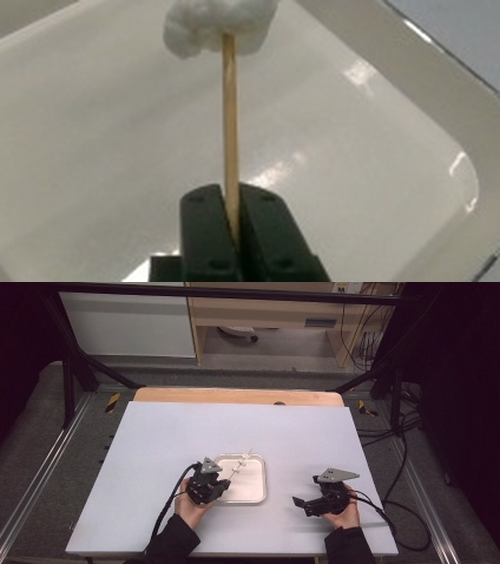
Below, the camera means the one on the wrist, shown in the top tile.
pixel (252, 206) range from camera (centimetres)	9
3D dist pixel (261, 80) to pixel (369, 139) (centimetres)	4
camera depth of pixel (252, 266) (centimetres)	8
